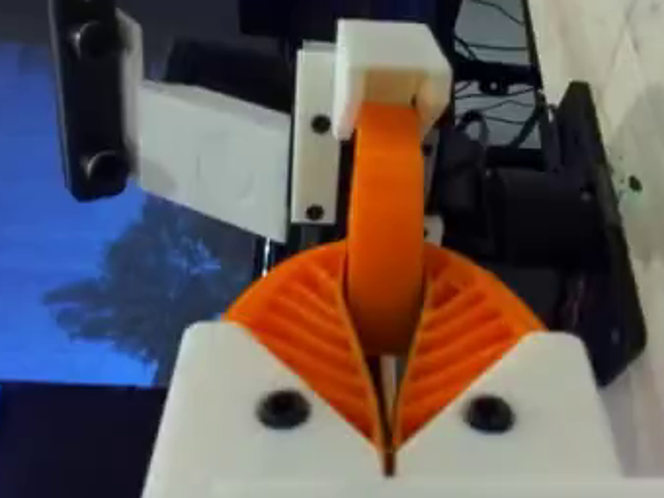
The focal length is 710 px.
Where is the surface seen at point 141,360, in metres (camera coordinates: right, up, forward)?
(-0.688, -0.402, 2.656)

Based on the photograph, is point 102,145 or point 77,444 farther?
point 77,444

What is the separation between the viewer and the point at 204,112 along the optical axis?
0.327m

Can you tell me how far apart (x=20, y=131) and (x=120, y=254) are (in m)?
0.726

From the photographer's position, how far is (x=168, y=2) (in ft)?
11.780

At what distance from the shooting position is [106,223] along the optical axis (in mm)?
2883

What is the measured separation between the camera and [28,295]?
2724mm

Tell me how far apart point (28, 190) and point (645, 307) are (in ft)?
9.492

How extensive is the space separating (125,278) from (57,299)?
0.252 metres

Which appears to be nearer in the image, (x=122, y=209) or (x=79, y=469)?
(x=79, y=469)

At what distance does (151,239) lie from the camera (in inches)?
113.07

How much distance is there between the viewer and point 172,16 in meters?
3.551

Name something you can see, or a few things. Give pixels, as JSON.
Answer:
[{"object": "white holder", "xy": [391, 67]}]

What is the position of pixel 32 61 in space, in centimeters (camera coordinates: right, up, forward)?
(-132.1, 83.2, 319.3)

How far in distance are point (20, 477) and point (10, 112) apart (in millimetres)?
1706

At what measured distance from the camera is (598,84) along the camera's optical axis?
0.469 m

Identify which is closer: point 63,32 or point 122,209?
point 63,32

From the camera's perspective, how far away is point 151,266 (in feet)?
9.257
